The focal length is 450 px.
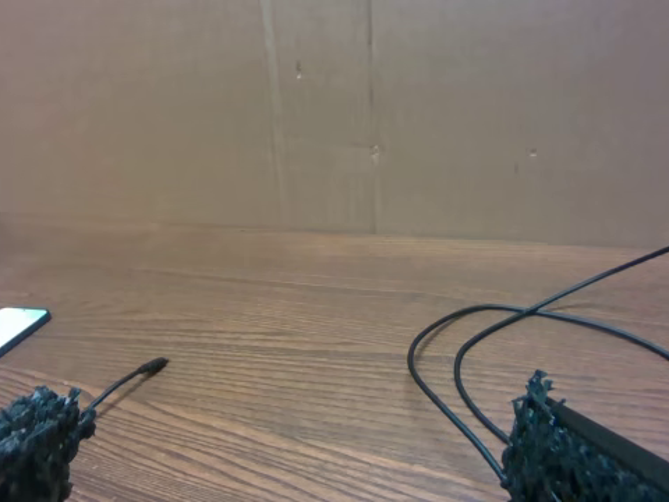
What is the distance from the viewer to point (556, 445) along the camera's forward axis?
84 mm

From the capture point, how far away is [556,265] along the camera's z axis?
1.776ft

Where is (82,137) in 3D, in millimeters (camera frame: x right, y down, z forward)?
(-444, -200, 760)

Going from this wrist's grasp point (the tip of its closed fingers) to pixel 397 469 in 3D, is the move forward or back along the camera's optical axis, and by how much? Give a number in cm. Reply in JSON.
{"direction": "forward", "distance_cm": 21.0}

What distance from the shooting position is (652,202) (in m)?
0.55

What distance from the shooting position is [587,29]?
1.631 ft

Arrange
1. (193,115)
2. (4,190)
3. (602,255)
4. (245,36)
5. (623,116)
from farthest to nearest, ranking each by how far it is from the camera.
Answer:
(4,190), (193,115), (245,36), (602,255), (623,116)

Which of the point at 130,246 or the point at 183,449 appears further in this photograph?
the point at 130,246

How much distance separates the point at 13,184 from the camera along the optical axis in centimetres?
86.6

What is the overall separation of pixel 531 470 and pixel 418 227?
56.2cm

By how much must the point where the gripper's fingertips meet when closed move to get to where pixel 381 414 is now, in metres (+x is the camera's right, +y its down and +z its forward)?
(0.043, 0.090, 0.254)

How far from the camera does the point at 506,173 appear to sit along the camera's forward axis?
0.58m

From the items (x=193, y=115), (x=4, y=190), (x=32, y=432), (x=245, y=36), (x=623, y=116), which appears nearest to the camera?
(x=32, y=432)

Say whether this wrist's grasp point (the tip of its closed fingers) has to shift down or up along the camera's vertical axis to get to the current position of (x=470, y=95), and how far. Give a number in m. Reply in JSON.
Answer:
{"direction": "up", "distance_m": 0.221}

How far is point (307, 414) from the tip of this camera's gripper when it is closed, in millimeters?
274

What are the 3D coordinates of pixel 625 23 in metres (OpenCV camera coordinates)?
(0.297, -0.235, 0.486)

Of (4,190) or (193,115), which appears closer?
(193,115)

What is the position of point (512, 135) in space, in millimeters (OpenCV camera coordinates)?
(212, -138, 560)

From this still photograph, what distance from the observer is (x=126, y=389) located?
0.39 metres

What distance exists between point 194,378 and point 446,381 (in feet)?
0.71

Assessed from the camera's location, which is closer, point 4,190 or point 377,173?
point 377,173

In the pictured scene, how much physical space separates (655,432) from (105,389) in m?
0.43

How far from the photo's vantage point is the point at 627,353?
0.40 metres

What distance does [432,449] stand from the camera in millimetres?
317

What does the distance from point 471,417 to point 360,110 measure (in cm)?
40.9

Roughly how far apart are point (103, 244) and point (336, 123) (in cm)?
41.7

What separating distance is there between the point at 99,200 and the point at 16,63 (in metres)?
0.27
